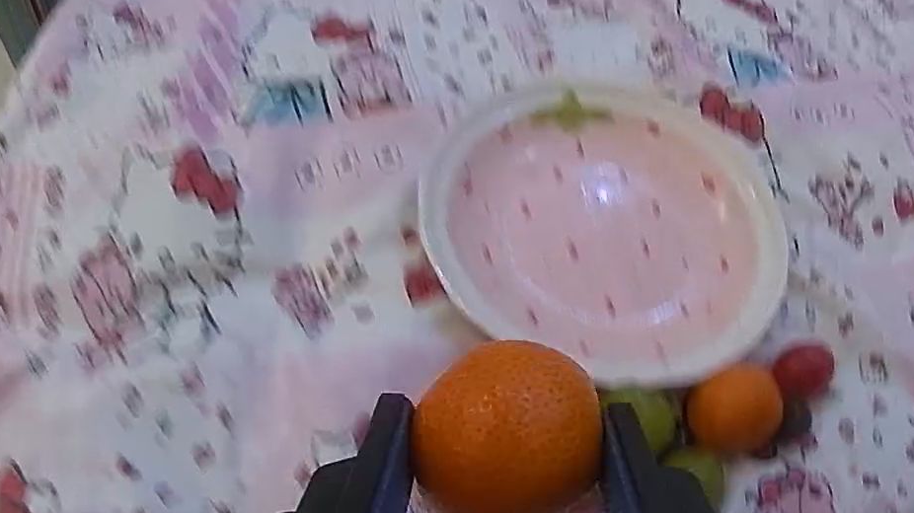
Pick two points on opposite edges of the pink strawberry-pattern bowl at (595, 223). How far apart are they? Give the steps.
Actual size ≈ 19.6 cm
Opposite edges: (439, 153), (777, 307)
Size in pixels = sqrt((777 - 439)^2 + (307 - 153)^2) = 371 px
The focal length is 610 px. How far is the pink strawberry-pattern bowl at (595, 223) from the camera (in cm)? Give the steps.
Depth = focal length * actual size / size in pixels = 610 * 19.6 / 371 = 32.2 cm
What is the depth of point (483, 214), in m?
0.33
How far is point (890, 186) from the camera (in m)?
0.35
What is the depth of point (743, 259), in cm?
31.9
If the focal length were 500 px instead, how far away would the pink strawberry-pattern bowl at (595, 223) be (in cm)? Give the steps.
Depth = focal length * actual size / size in pixels = 500 * 19.6 / 371 = 26.4 cm
